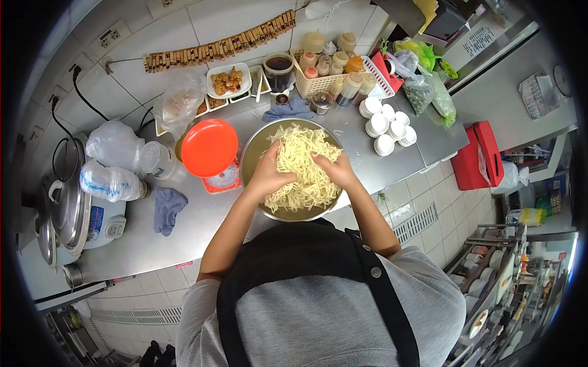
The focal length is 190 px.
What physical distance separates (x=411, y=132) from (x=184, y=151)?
31.17 inches

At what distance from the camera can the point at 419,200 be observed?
153.0cm

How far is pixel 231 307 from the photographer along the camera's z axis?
0.192 metres

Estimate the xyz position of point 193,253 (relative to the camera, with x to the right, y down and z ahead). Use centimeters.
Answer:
(-36.5, 24.4, 55.0)

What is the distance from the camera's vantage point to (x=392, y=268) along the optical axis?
0.759 ft

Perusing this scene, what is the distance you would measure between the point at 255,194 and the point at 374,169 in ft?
1.602

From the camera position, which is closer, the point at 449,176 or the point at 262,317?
the point at 262,317

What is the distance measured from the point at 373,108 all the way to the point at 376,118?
0.045 meters

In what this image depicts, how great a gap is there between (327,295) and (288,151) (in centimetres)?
26.9

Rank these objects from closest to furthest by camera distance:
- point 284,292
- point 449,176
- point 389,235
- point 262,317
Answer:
point 262,317
point 284,292
point 389,235
point 449,176

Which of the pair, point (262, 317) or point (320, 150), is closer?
point (262, 317)

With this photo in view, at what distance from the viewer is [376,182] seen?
0.662 m

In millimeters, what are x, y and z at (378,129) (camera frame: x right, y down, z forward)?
(293, -199, 620)

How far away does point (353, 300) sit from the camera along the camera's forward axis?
17.7 centimetres

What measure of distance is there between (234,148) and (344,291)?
411mm

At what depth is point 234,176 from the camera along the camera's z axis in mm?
570

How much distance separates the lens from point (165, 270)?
117.6 cm

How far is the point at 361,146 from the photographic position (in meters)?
0.678

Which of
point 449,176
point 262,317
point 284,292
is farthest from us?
point 449,176

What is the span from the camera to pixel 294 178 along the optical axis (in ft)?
1.220

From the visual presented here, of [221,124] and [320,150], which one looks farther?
[221,124]

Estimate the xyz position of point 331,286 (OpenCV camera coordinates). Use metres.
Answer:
(0.041, 0.128, 0.207)

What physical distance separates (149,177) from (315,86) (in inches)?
27.92
